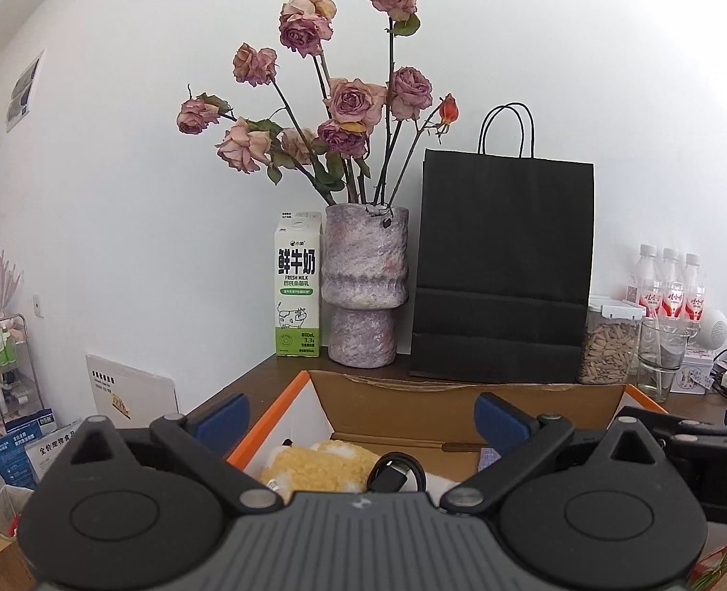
Please verify whether the lens is less than 9 cm from the yellow plush toy seen at <319, 467>. Yes or no?
no
How do pixel <259, 141> and pixel <620, 257> compare, which is closer to the camera?
pixel <259, 141>
Could you estimate how far pixel <598, 138> is from the camera, in centimeters? No need to be exact.
49
Estimate the camera's range to pixel <256, 13>. Measure in centimeters. No need to be exact.
59
